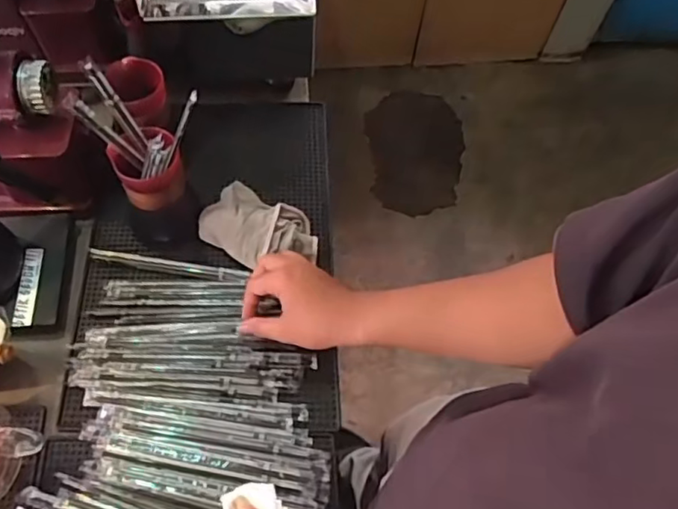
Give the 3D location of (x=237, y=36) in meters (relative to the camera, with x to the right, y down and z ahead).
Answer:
(-0.156, -0.333, 0.864)

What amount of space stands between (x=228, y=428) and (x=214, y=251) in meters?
0.212

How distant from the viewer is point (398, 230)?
5.445 ft

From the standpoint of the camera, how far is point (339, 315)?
55.7 centimetres

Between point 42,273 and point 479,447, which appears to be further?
point 42,273

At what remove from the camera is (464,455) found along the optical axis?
1.332 feet

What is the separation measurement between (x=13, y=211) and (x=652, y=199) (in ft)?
2.153

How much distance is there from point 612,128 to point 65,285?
70.20 inches

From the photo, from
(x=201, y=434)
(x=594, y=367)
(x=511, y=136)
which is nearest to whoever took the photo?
(x=594, y=367)

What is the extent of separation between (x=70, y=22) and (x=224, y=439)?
22.28 inches

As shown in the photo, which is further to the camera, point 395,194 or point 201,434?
point 395,194

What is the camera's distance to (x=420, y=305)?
55.0 centimetres

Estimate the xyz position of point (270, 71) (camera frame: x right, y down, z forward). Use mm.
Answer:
(-114, -301, 938)

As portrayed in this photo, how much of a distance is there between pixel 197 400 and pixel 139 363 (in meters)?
0.074

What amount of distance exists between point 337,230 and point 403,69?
25.28 inches

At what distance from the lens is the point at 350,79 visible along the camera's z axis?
73.66 inches

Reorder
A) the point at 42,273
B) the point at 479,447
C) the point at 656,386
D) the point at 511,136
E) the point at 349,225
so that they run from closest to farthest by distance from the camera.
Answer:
the point at 656,386 → the point at 479,447 → the point at 42,273 → the point at 349,225 → the point at 511,136

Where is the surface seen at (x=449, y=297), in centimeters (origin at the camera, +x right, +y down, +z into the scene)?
(9.7, 3.8, 54.3)

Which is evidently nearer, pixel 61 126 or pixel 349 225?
pixel 61 126

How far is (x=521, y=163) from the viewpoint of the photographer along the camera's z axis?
71.80 inches

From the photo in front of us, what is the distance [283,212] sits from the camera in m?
0.687

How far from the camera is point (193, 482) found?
545 mm

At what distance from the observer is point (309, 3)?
2.219ft
